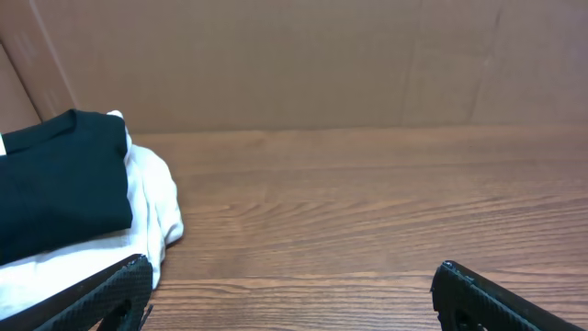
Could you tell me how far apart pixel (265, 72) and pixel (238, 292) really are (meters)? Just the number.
0.415
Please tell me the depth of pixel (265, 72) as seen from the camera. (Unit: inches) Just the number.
22.4
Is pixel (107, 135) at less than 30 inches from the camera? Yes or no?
yes
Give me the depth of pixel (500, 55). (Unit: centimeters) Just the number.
55.6
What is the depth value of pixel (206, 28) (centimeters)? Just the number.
53.0
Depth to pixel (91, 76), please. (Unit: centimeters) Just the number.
57.6
